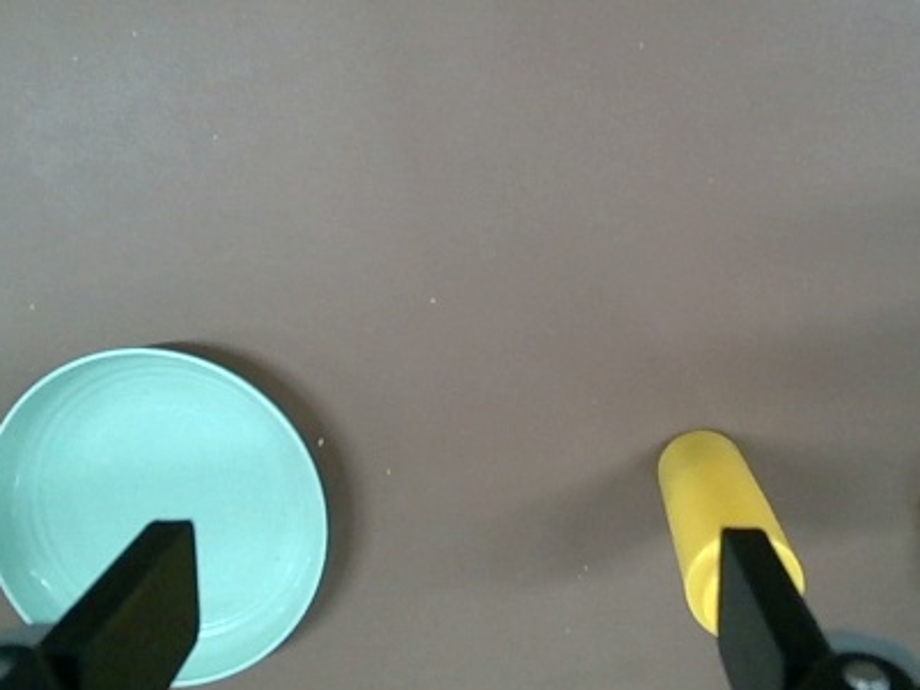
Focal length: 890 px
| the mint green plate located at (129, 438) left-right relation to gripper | left |
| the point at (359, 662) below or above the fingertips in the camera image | below |
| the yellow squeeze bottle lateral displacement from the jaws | 10.0 centimeters to the right |
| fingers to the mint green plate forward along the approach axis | 33.5 centimeters |
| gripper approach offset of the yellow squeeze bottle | 24.2 centimeters |
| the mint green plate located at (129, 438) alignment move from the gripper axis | 21.2 centimeters to the left, 10.3 centimeters down |
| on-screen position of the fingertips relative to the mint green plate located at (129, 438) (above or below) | below |
